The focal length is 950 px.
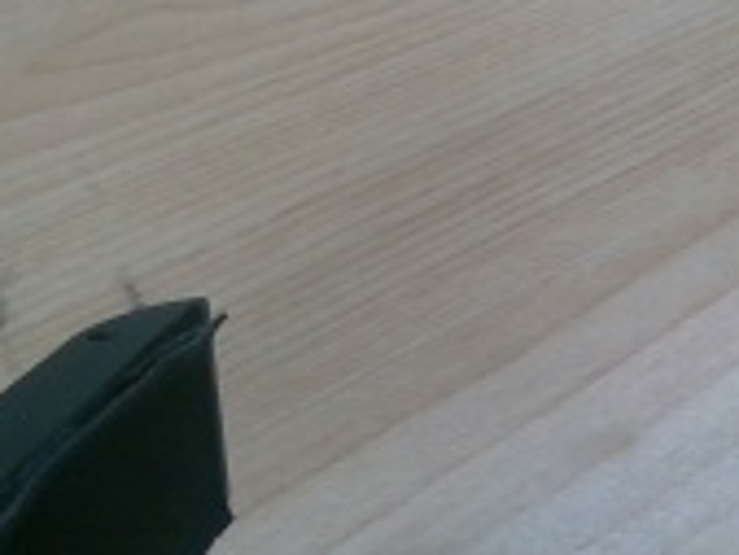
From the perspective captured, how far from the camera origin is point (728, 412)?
13.3 centimetres

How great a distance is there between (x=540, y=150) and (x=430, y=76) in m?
0.027

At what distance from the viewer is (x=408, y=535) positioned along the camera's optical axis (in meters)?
0.135

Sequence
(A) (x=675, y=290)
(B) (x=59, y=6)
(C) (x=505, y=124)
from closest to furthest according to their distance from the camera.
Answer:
(A) (x=675, y=290) < (C) (x=505, y=124) < (B) (x=59, y=6)

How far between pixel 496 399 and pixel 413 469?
0.016m

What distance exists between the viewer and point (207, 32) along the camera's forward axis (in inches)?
7.65

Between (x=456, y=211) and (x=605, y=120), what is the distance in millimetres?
32

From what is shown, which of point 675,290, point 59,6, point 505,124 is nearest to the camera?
point 675,290

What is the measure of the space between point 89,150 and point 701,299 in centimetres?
11.3

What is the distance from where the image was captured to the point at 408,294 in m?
0.155

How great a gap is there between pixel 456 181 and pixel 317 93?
0.112ft

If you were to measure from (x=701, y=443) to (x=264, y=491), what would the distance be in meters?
0.064

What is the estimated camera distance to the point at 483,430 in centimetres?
14.1

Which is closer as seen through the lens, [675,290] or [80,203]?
[675,290]

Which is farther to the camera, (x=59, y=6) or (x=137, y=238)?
(x=59, y=6)

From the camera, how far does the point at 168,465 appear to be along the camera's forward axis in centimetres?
8.6

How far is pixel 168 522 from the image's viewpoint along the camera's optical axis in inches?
3.37

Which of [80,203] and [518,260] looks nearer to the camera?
[518,260]

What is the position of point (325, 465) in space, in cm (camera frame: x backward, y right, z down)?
(-14.3, -0.6, 2.8)

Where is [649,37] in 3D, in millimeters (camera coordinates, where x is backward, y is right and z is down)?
(-171, 52, -45)

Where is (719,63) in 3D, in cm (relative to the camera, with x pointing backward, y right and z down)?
(-16.5, 6.4, -3.9)

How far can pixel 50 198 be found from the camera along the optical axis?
181 mm

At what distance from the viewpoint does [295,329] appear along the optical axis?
0.156 m
